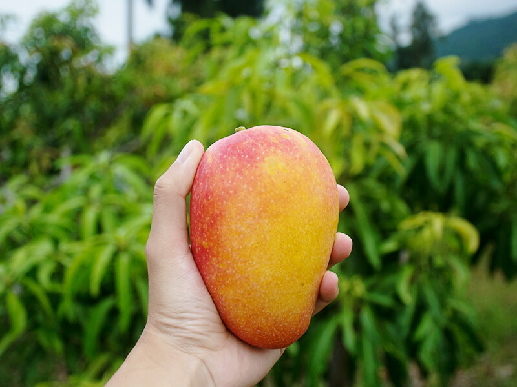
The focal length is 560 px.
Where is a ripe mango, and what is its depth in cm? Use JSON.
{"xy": [263, 230], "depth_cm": 30.2}
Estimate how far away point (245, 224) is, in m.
0.303
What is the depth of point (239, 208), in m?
0.305
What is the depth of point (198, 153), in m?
0.333
